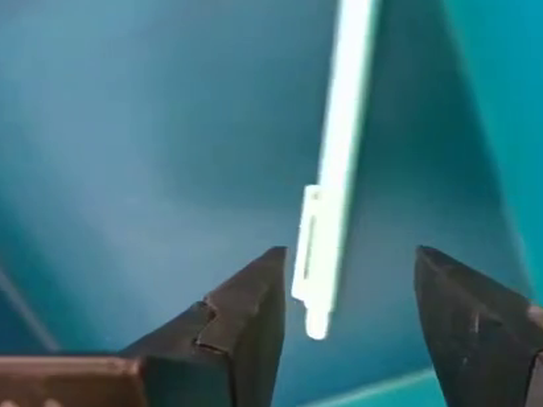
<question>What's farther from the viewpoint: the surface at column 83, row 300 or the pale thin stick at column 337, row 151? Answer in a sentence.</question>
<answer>Between the surface at column 83, row 300 and the pale thin stick at column 337, row 151, the one lying at greater depth is the surface at column 83, row 300.</answer>
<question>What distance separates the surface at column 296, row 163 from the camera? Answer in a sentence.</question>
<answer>The photo places the surface at column 296, row 163 at a depth of 129 millimeters.</answer>
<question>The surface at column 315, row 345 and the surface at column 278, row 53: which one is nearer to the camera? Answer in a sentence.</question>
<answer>Of the two, the surface at column 315, row 345 and the surface at column 278, row 53, the one nearest the camera is the surface at column 278, row 53.</answer>
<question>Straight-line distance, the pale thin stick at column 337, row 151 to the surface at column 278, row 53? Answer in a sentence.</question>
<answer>The 3D distance between the pale thin stick at column 337, row 151 and the surface at column 278, row 53 comes to 32 millimeters.</answer>
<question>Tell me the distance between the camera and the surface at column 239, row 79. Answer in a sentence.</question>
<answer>The camera depth at the surface at column 239, row 79 is 124 millimeters.</answer>
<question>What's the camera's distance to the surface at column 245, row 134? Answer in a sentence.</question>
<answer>The surface at column 245, row 134 is at a depth of 129 millimeters.</answer>
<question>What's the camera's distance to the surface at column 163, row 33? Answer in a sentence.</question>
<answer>From where the picture was taken, the surface at column 163, row 33 is about 123 millimeters away.</answer>
